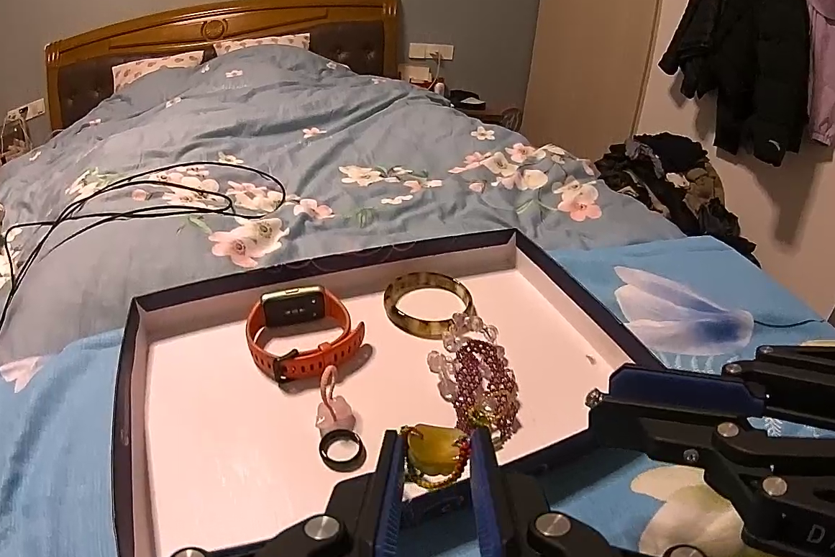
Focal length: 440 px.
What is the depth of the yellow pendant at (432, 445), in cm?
13.2
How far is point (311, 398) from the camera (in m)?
0.240
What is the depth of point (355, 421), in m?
0.231
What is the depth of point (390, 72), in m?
1.996
